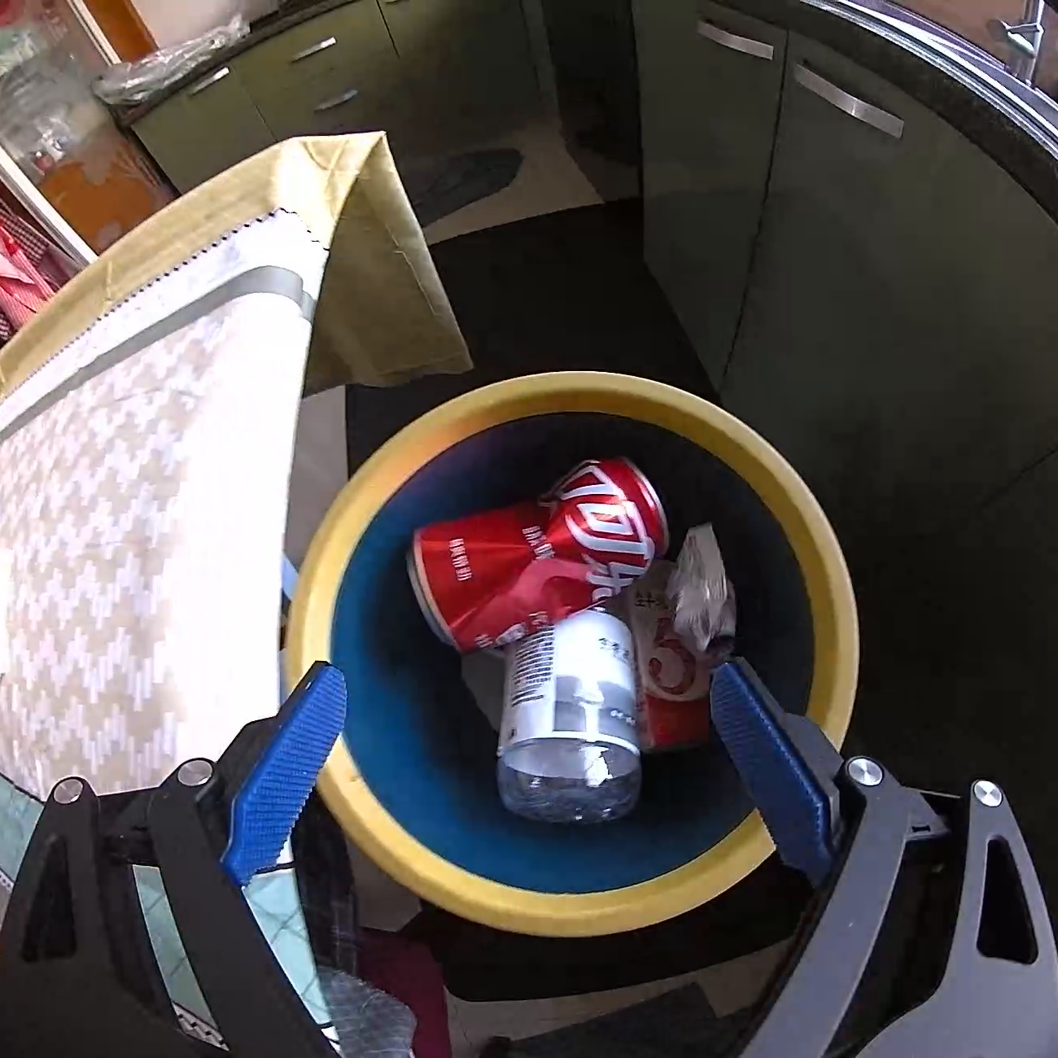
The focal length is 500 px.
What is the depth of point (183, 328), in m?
0.22
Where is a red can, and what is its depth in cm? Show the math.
Location: (492, 578)
Edge pixels: (420, 604), (661, 505)
Size in the image = sqrt((661 - 420)**2 + (604 - 505)**2) = 261 px
Physical size ~ 11.1 cm
Distance from the camera = focal length * physical size / size in the image = 500 * 11.1 / 261 = 21.3 cm
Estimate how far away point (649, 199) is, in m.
0.77
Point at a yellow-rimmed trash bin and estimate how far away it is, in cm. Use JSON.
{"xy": [406, 780], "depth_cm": 20.6}
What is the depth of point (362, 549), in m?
0.22
